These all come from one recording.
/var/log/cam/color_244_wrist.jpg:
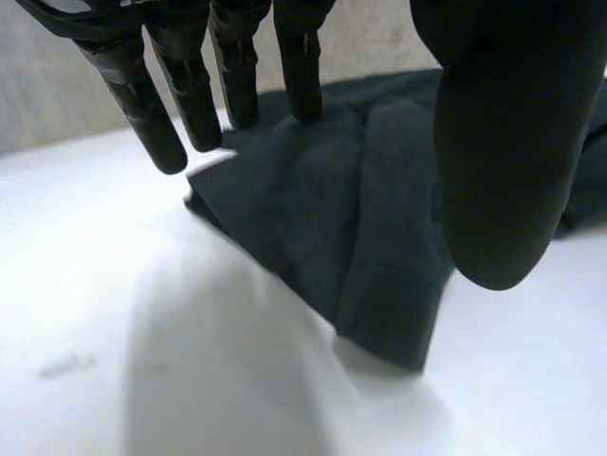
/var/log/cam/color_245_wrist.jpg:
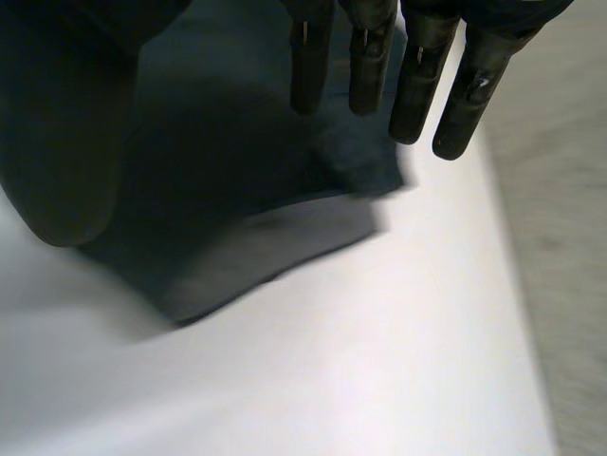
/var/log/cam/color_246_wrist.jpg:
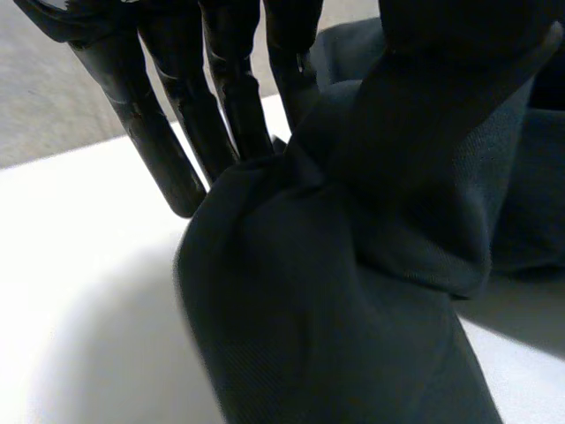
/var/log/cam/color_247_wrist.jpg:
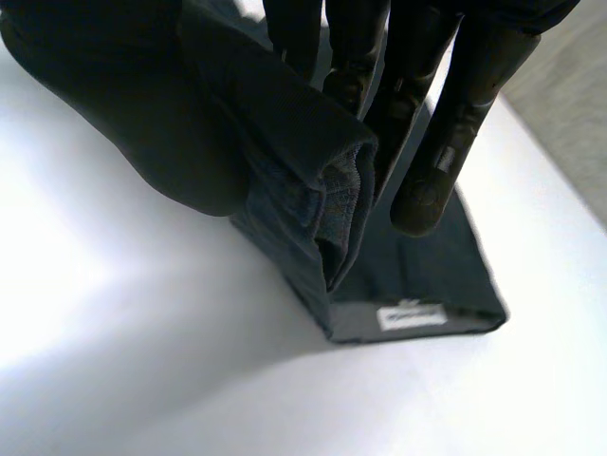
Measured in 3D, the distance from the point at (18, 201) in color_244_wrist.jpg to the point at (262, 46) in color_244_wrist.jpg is 45.5 centimeters.
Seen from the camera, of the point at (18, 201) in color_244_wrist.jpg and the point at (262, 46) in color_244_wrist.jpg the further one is the point at (262, 46) in color_244_wrist.jpg.
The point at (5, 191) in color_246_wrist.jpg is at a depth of 40.1 centimeters.
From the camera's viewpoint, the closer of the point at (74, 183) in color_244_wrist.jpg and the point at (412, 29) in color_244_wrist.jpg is the point at (74, 183) in color_244_wrist.jpg.
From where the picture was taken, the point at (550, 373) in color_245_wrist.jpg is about 65.3 centimeters away.
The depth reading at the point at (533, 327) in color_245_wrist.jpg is 67.1 centimeters.
